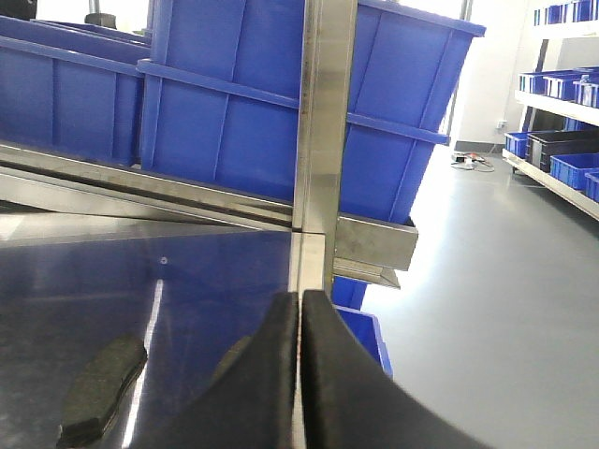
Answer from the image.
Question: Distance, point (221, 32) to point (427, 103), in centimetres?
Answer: approx. 31.7 centimetres

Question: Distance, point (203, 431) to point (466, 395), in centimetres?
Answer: approx. 164.4 centimetres

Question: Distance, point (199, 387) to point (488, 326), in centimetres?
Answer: approx. 178.1 centimetres

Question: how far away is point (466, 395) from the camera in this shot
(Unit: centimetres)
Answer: approx. 150.8 centimetres

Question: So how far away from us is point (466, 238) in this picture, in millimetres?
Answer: approx. 2736 millimetres

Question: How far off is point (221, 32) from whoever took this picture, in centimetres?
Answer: approx. 66.9 centimetres

